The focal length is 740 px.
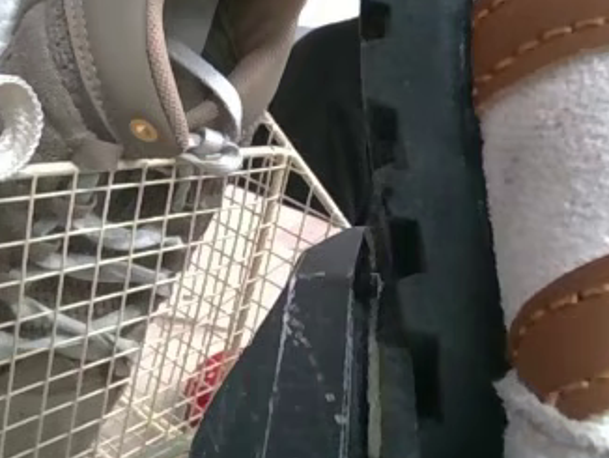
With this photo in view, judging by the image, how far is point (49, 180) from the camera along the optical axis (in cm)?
20.8

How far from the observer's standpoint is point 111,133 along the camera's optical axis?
0.204 meters

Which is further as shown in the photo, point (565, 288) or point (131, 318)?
point (131, 318)

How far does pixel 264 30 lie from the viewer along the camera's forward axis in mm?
247

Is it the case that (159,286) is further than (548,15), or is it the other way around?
(159,286)

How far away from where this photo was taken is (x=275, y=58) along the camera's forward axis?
25.1 centimetres

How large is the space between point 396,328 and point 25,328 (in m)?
0.199

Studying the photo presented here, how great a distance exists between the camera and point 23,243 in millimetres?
213

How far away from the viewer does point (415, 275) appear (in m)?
0.062

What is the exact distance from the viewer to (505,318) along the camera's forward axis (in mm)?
59

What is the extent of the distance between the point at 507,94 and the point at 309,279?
0.030 meters

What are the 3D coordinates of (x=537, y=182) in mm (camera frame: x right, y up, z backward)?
(19, 4, -58)

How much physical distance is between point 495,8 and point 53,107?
0.544ft

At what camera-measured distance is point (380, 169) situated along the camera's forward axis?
0.064 m

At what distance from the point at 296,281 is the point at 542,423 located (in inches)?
1.22

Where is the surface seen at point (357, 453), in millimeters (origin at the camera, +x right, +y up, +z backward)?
(5, -18, -61)

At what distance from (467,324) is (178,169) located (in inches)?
7.19

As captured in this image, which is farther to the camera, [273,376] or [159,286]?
[159,286]

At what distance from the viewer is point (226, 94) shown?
23.4cm

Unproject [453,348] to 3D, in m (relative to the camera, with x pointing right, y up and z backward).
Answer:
(0.012, -0.010, -0.061)
